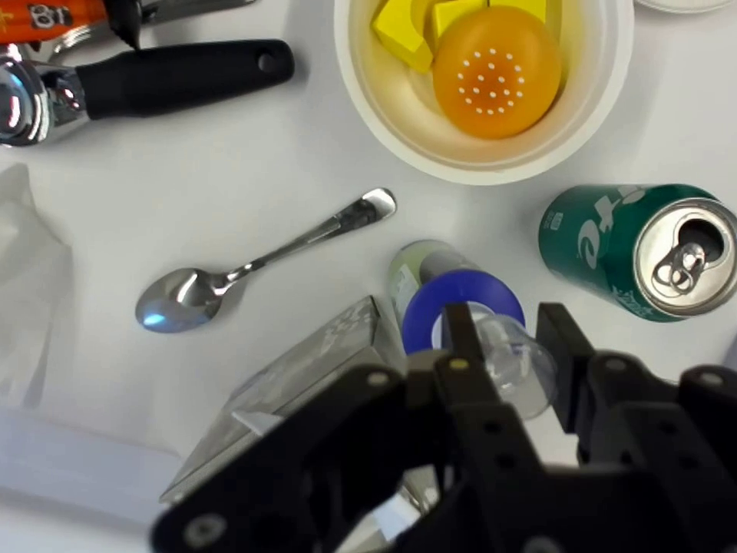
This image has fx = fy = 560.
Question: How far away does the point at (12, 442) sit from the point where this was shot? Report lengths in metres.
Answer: Around 0.341 metres.

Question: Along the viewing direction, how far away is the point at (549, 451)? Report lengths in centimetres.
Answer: Looks like 39.3 centimetres.

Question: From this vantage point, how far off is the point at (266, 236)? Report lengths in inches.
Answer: I'd estimate 14.2 inches.

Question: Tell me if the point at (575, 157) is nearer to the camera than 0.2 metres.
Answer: No

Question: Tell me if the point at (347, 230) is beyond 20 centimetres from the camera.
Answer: Yes

